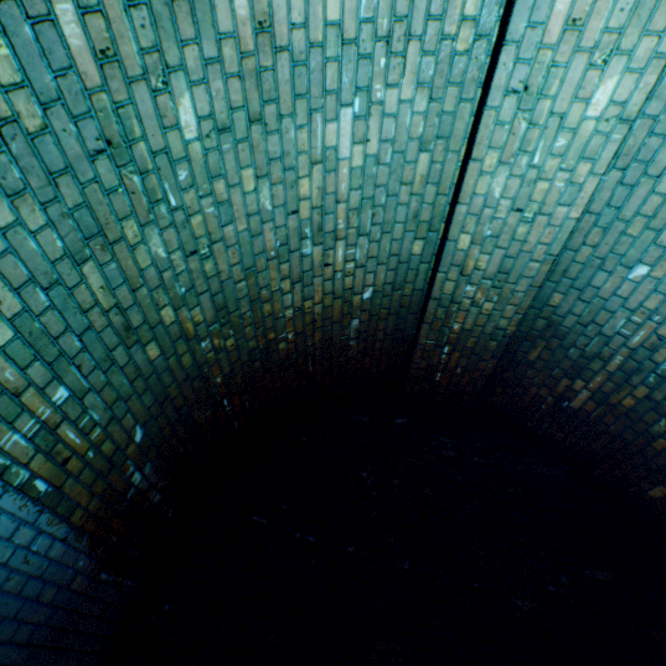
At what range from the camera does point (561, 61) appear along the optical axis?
2119 mm

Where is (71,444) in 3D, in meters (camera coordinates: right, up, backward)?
(-1.40, -0.59, -2.09)

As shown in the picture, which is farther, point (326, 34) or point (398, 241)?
point (398, 241)

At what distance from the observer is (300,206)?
8.84 feet

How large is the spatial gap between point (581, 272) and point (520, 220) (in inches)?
28.6

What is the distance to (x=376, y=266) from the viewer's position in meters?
3.35

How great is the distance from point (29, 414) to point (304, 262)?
6.41 ft

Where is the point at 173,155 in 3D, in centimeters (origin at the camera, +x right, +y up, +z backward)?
(-80, 89, -198)

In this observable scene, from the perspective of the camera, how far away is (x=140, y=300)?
2.25 meters

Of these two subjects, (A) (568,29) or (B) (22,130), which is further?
(A) (568,29)

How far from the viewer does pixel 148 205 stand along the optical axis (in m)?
2.01

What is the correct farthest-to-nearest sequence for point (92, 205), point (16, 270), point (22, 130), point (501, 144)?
point (501, 144) > point (92, 205) > point (16, 270) > point (22, 130)

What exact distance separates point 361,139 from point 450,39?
685 millimetres

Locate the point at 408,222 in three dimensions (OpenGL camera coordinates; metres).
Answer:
(0.58, 0.85, -3.06)

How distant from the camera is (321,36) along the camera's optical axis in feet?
6.68

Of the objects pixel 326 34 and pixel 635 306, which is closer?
pixel 326 34

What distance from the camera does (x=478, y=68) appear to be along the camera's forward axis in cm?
230

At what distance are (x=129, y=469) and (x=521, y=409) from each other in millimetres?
3860

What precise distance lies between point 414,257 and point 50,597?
10.8ft

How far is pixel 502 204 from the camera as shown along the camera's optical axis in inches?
108

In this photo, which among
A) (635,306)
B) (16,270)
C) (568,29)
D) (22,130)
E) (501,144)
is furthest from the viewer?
(635,306)

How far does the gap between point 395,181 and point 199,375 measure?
2025mm

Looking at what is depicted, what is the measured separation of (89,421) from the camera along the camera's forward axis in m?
2.18
